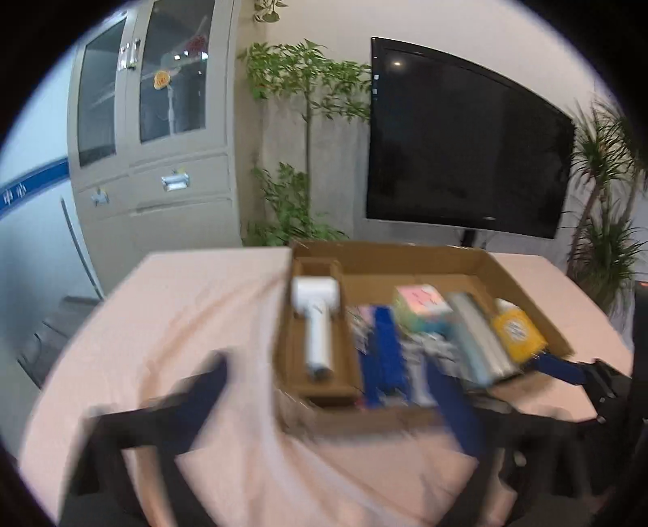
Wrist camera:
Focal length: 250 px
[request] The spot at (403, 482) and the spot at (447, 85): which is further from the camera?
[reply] the spot at (447, 85)
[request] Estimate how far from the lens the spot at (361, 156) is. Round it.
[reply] 102 centimetres
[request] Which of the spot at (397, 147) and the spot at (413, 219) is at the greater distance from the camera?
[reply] the spot at (413, 219)
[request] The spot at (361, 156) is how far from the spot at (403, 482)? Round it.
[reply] 113 centimetres
